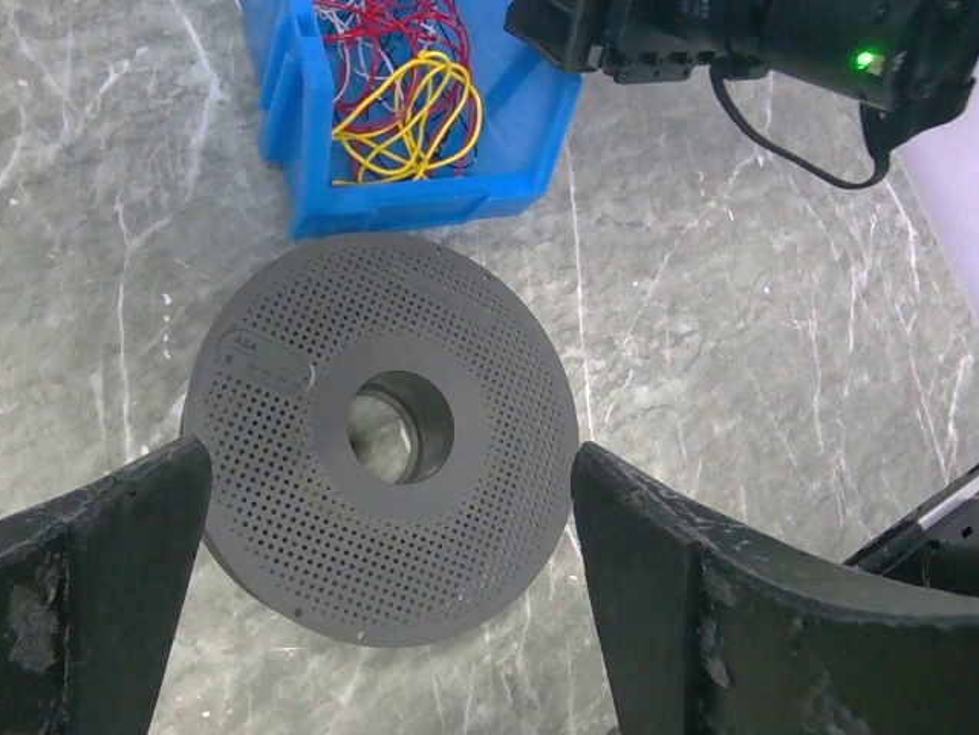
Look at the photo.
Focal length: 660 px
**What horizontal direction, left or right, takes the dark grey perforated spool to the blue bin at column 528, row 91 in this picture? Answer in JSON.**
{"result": "right"}

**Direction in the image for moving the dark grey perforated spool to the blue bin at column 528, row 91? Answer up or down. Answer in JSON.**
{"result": "up"}

